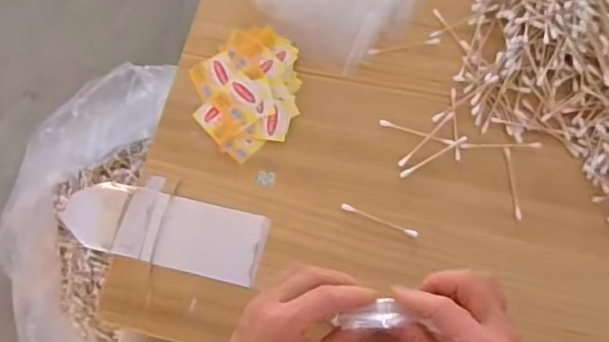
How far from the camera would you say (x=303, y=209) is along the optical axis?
503 millimetres

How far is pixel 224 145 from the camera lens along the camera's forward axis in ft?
1.709

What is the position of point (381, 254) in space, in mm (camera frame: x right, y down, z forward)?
(66, 71, 487)

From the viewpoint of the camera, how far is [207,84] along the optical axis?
21.30 inches

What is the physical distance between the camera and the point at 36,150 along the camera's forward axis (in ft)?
2.826

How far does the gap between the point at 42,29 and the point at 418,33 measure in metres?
1.081

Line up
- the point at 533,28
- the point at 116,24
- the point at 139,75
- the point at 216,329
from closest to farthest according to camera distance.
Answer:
the point at 216,329 → the point at 533,28 → the point at 139,75 → the point at 116,24

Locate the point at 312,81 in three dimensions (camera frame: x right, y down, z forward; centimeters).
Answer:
(0.8, -8.4, 53.4)

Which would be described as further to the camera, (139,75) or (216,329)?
(139,75)

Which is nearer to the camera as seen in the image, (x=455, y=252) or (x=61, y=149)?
(x=455, y=252)

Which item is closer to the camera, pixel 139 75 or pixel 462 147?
pixel 462 147

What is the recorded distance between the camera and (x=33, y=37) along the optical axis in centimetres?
132.3

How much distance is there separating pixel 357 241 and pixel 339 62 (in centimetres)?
17.1

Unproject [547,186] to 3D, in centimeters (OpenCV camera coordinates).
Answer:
(21.3, 1.4, 49.6)

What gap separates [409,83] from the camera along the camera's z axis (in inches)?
20.99

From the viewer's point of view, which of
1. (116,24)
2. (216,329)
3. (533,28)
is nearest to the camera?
(216,329)

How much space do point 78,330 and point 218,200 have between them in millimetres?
548

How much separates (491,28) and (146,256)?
1.257 ft

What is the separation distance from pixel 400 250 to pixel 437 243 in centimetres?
3.3

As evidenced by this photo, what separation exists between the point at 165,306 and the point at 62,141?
1.599 ft

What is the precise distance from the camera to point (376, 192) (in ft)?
1.649

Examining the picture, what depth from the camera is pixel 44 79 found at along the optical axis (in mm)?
1332

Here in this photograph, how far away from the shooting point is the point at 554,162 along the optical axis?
500 mm
